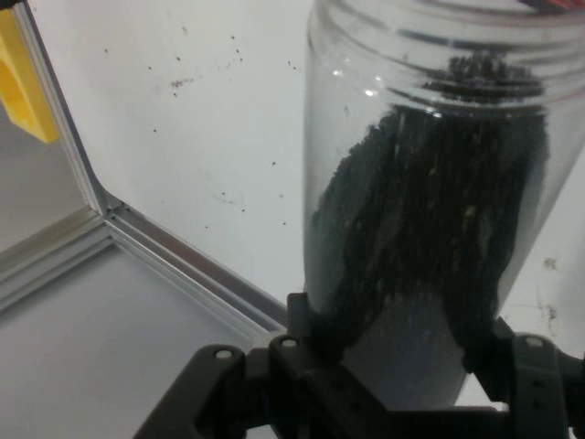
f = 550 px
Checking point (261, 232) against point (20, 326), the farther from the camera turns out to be point (20, 326).
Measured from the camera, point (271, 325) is 28.6 in away.
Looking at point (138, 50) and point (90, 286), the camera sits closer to point (138, 50).
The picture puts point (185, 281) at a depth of 32.9 in.
